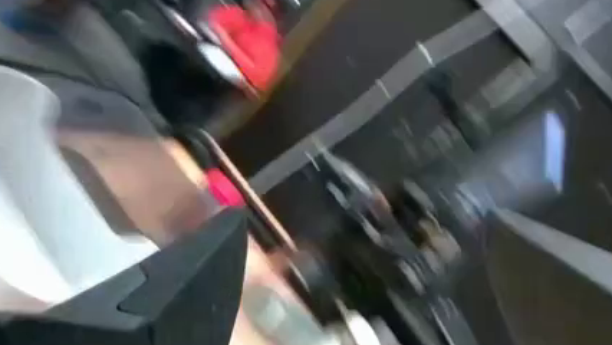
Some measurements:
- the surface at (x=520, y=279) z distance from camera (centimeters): 9.0
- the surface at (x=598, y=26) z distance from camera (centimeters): 223.9
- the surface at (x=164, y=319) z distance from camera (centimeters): 6.3
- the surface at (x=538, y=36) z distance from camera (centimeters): 227.6
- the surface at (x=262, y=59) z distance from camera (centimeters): 246.3
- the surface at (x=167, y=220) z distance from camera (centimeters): 52.1
